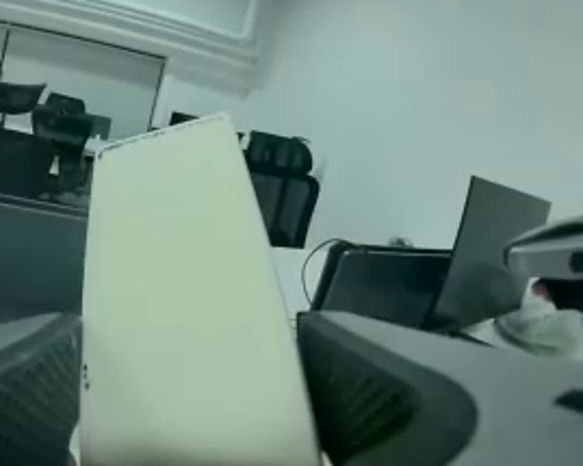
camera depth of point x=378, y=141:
83in
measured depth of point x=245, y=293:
4in
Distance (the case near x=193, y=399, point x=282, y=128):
119in
